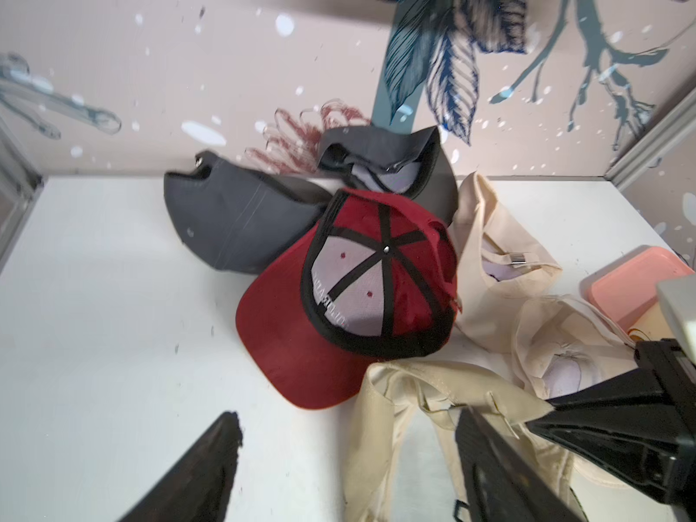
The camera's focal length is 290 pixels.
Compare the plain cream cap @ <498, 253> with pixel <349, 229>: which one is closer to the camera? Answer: Pixel <349, 229>
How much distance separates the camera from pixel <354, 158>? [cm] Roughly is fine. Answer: 47 centimetres
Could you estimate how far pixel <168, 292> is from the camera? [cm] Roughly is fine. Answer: 37 centimetres
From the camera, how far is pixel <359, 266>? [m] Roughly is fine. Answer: 0.42 metres
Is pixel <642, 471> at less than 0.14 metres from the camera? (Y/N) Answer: N
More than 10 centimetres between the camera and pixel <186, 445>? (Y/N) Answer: Y
